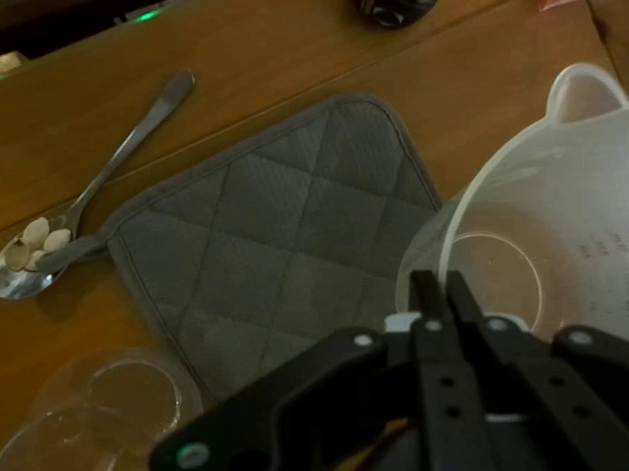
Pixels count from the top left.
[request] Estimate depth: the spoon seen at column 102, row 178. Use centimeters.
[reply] 32.2 cm
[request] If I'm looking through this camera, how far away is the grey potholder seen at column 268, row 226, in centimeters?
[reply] 33.5 cm
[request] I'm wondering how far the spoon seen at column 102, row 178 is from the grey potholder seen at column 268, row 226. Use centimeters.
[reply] 10.5 cm
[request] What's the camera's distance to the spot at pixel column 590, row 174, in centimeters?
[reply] 19.4 cm
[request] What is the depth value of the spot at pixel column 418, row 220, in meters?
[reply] 0.348 m
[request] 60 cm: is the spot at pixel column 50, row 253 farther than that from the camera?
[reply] no
